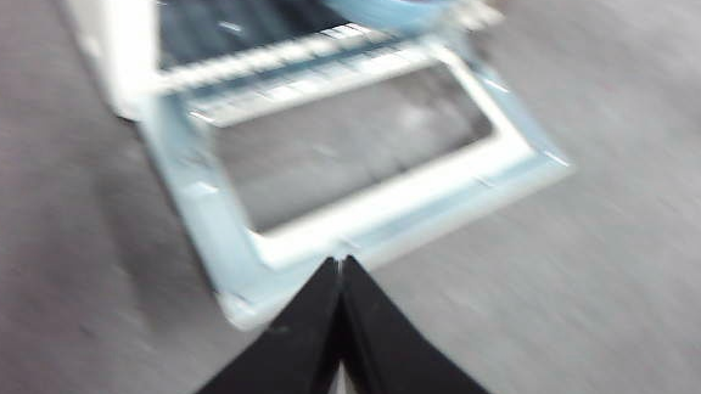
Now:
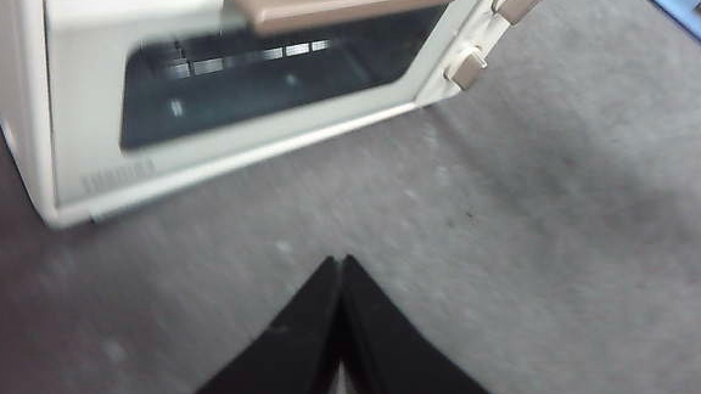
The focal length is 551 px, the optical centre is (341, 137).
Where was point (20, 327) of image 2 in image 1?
[101, 203]
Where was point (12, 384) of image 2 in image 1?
[96, 246]
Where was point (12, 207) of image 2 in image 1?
[90, 109]
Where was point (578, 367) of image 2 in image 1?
[595, 266]
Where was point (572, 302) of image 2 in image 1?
[594, 210]
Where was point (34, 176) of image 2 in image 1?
[108, 75]
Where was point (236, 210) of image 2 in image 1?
[280, 119]
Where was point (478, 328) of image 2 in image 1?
[500, 227]
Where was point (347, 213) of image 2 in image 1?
[381, 124]
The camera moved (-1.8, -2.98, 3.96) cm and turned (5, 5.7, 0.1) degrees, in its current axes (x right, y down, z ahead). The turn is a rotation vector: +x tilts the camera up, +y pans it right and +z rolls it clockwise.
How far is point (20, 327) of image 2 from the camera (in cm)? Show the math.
In image 1: (101, 203)
Lens distortion: small
With the camera's turn undone = (101, 203) rotated by (-5, -5.7, -0.1) degrees = (28, 258)
Disparity in y = 258 - 327 = -69 px
Pixels from centre = 258 - 137 = 121 px
Depth = (focal length × move down - pixels from centre × move ahead) / disparity = (551 × (-2.98) - 121 × 3.96) / (-69) = (-1641.98 - 479.16) / (-69) = -2121.14 / (-69) = 30.7 cm
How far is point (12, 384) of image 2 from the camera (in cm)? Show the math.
In image 1: (96, 246)
Lens distortion: small
With the camera's turn undone = (96, 246) rotated by (-5, -5.7, -0.1) degrees = (21, 305)
Disparity in y = 305 - 384 = -79 px
Pixels from centre = 305 - 137 = 168 px
Depth = (focal length × move down - pixels from centre × move ahead) / disparity = (551 × (-2.98) - 168 × 3.96) / (-79) = (-1641.98 - 665.28) / (-79) = -2307.26 / (-79) = 29.2 cm
